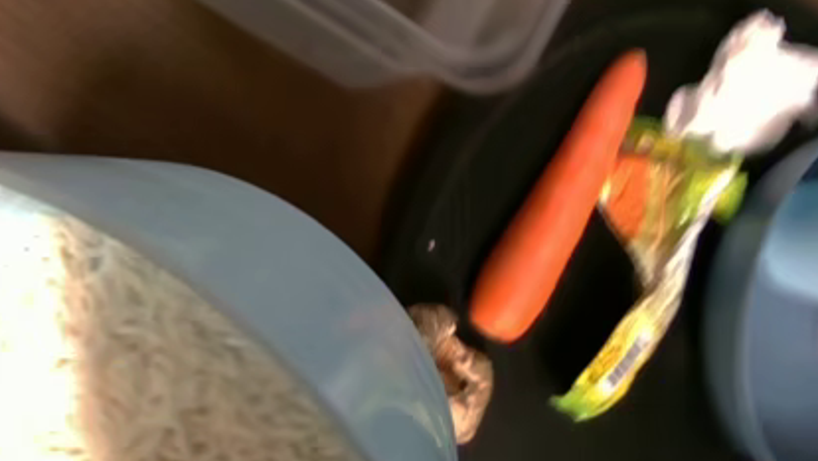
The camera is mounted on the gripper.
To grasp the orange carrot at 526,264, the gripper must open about 26 millimeters.
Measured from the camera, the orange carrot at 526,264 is 259 millimeters away.
